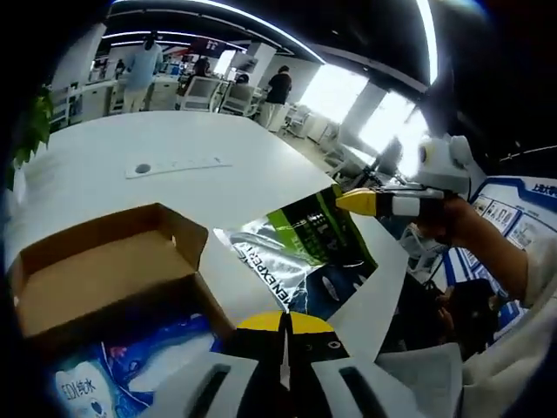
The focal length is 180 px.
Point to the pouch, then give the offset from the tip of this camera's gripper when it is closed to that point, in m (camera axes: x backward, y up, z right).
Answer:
(305, 258), offset (-0.055, 0.020, 0.020)

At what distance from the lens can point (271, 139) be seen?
82.2 centimetres

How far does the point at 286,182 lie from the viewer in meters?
0.55

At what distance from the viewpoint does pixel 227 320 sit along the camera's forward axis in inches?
5.03

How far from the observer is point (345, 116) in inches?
145.70

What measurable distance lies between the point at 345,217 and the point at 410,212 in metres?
0.08

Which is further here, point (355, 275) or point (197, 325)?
point (355, 275)

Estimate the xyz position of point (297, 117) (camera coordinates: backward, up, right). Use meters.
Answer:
(-3.875, 2.644, 0.244)

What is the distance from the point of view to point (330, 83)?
140.61 inches

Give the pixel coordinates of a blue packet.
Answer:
[83,383]

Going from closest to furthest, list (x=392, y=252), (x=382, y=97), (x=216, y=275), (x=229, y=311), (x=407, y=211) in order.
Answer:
(x=407, y=211), (x=229, y=311), (x=216, y=275), (x=392, y=252), (x=382, y=97)

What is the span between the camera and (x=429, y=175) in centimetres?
16.9

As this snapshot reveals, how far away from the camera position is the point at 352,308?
30.9cm

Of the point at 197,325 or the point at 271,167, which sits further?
the point at 271,167

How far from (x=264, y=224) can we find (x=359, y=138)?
419.3cm

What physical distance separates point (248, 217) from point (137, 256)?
0.24 meters

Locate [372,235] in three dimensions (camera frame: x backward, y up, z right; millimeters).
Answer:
(-563, -27, 282)

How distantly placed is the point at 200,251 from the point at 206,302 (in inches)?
1.83

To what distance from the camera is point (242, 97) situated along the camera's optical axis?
2.35m

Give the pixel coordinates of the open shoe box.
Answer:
[96,270]
